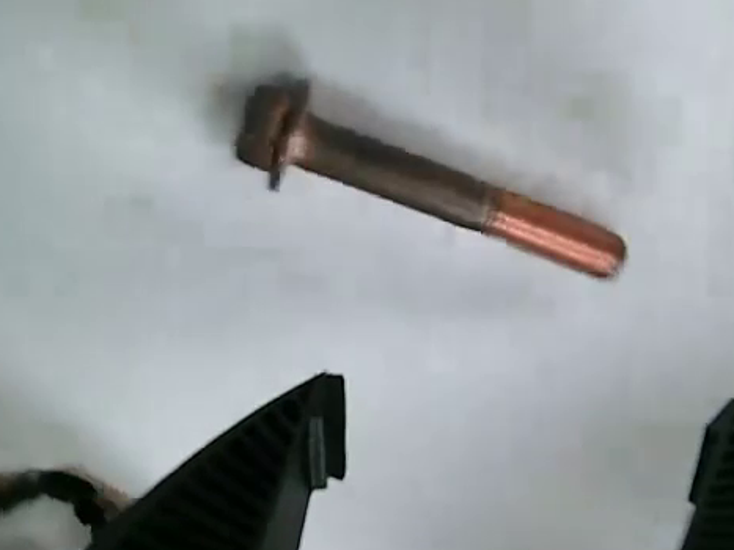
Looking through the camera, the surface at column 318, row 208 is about 15 cm away.
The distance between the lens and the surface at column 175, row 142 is 15 cm.
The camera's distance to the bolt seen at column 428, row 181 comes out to 13 cm.
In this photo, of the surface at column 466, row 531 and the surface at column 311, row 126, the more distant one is the surface at column 466, row 531.
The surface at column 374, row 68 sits 13 cm from the camera.
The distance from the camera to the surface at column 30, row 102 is 15 cm.
